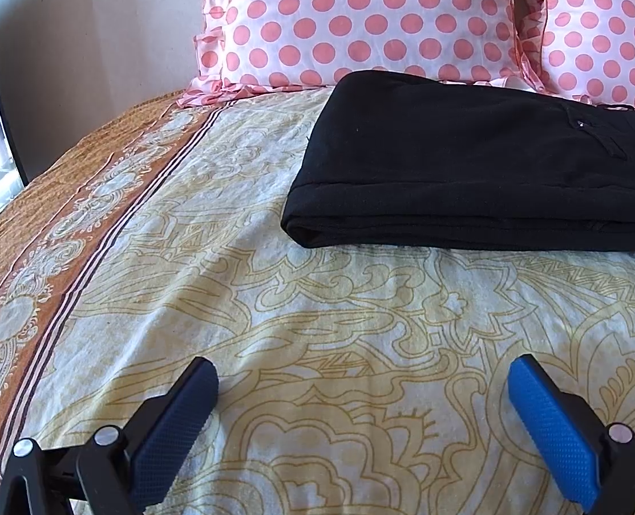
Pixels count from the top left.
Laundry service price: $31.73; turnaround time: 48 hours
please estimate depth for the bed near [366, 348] 122 mm.
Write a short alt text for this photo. A folded black garment lies on a patterned bedspread near pink polka-dot pillows, with gripper fingers in the foreground.
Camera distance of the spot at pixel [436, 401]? 102 mm.
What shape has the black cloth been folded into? It is folded into a roughly rectangular shape.
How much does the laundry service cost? The laundry service costs $31.73.
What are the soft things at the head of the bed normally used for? Resting your head
